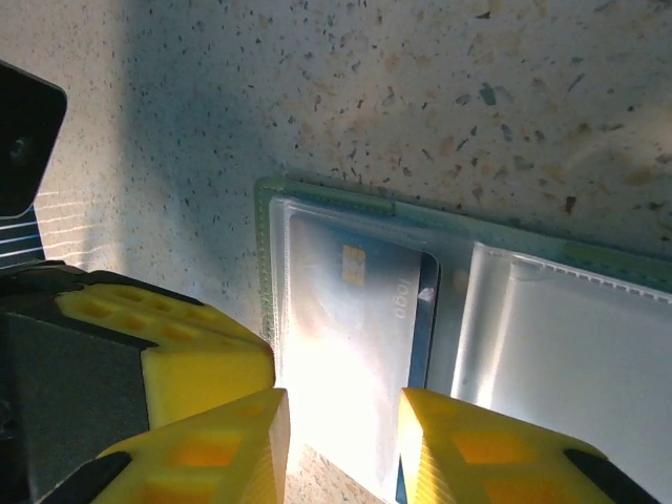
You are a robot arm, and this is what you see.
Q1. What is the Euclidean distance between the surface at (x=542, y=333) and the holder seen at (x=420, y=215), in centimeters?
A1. It comes to 4.0 cm.

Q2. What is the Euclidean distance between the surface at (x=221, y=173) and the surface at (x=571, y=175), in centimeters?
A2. It comes to 13.5 cm.

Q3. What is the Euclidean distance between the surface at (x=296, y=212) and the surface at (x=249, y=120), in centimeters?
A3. It comes to 4.6 cm.

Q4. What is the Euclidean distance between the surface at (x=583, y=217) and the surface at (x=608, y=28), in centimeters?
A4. It comes to 3.4 cm.

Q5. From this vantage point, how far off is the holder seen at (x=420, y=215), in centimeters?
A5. Estimated at 10.7 cm.

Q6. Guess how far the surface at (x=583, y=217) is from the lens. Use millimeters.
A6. I'd estimate 83 mm.

